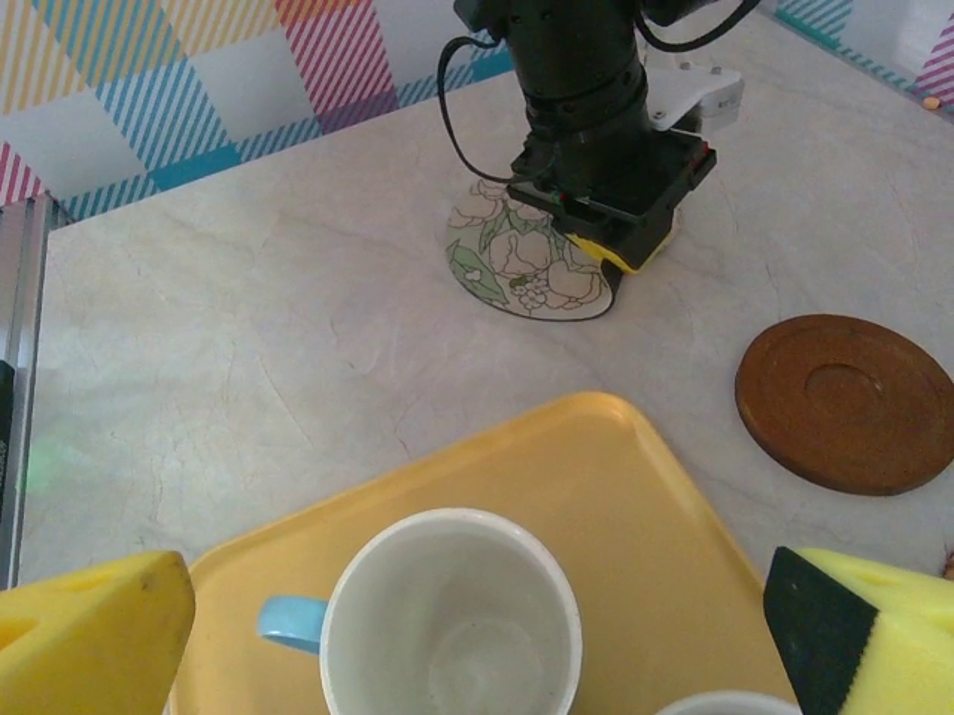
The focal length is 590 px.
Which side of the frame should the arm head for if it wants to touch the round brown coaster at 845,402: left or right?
right
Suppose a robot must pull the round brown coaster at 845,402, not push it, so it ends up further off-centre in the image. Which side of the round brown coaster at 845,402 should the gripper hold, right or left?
right
